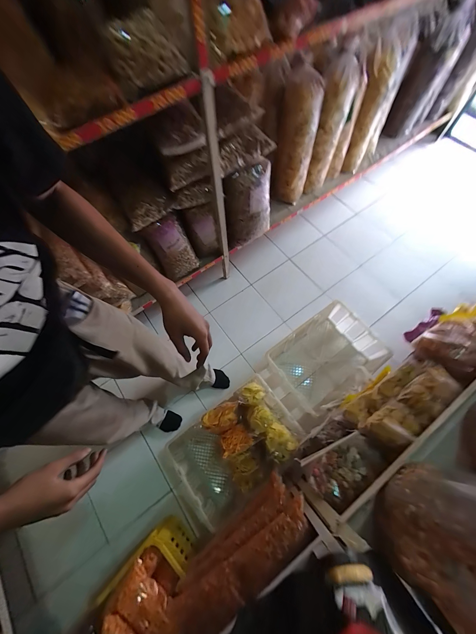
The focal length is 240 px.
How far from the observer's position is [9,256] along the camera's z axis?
238 mm

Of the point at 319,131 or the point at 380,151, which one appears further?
the point at 380,151

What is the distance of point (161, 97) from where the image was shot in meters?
0.550

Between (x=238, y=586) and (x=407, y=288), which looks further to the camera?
(x=407, y=288)

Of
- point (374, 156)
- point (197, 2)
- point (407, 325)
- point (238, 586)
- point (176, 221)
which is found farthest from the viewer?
point (374, 156)

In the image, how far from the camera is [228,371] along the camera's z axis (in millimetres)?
1195

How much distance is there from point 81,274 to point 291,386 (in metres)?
0.955

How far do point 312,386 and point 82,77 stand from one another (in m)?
1.252

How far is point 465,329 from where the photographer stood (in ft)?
2.297

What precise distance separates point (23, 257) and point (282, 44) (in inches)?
32.40

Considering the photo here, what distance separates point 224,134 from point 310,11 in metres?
0.333

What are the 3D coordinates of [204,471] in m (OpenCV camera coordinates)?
(-0.143, 0.669, 1.034)

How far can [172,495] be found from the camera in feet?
3.304

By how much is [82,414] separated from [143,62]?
2.593 feet

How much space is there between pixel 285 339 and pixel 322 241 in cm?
70.3

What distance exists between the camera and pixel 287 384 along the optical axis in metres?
1.142

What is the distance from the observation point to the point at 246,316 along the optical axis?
132.0cm

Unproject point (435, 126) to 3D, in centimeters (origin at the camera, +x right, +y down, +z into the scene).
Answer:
(103.9, -100.4, 125.8)

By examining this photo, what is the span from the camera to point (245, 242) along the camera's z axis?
3.868ft

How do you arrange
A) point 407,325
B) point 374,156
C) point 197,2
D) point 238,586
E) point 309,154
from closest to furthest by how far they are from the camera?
point 197,2, point 238,586, point 309,154, point 407,325, point 374,156

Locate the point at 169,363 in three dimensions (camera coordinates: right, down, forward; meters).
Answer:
(-0.217, 0.149, 0.762)

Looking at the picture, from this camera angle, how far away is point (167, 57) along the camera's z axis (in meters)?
0.517

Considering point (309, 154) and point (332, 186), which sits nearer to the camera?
point (309, 154)
